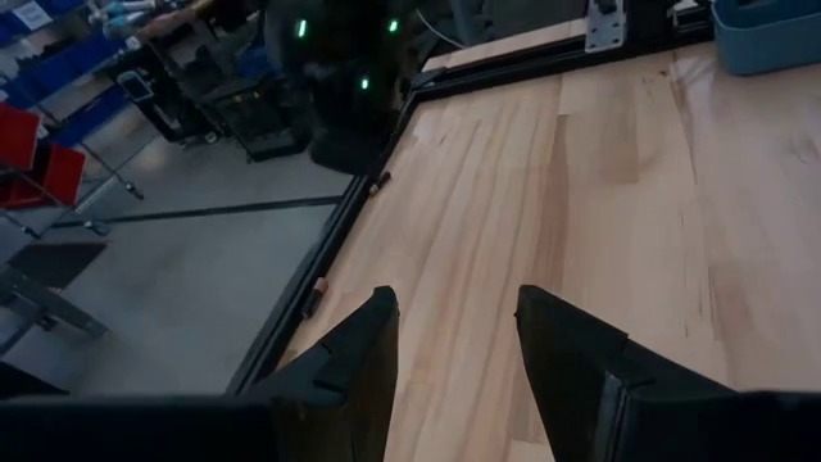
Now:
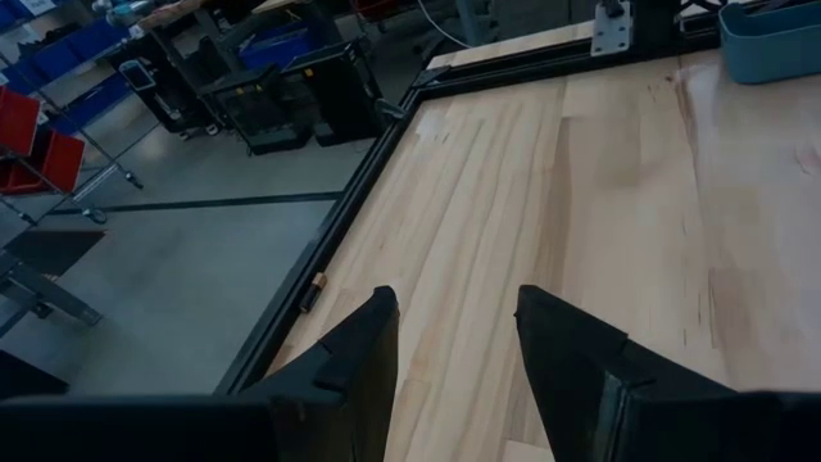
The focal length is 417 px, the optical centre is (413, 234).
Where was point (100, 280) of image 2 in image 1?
[104, 291]
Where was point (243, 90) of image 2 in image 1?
[240, 97]
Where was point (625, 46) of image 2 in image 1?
[619, 42]
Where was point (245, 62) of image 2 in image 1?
[242, 69]
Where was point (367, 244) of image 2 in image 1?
[367, 247]
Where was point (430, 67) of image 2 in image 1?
[425, 69]
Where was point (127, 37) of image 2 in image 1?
[124, 49]
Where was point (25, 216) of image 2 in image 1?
[27, 230]
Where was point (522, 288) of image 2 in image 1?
on the gripper
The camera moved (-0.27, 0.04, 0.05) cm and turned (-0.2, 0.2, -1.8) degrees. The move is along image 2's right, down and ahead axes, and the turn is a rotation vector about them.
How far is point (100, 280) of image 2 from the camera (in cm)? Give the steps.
Match in image 1: (104, 291)
Lens distortion: small
Without the rotation = (104, 291) rotated by (0.2, -0.2, 1.8) degrees = (100, 280)
Disparity in x = 100 - 100 = 0 px, too small to triangulate
Depth ≈ 255.0 cm
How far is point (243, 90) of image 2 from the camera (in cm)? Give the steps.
Match in image 1: (240, 97)
Lens distortion: small
Without the rotation = (240, 97) rotated by (0.2, -0.2, 1.8) degrees = (243, 90)
Disparity in x = 243 - 243 = 0 px, too small to triangulate
Depth ≈ 271.2 cm
